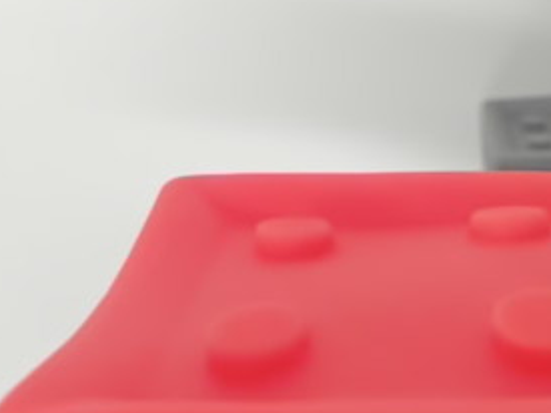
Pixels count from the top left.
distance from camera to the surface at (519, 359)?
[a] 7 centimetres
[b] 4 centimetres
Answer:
[a]
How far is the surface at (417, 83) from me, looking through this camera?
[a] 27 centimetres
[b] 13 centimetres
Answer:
[a]
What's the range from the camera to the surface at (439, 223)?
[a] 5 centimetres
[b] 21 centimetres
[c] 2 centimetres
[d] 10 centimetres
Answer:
[d]
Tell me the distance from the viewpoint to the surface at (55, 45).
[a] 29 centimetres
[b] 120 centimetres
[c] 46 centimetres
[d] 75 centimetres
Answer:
[a]
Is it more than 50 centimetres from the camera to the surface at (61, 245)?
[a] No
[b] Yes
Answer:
[a]
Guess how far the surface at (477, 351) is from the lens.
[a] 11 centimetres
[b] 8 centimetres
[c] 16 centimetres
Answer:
[b]
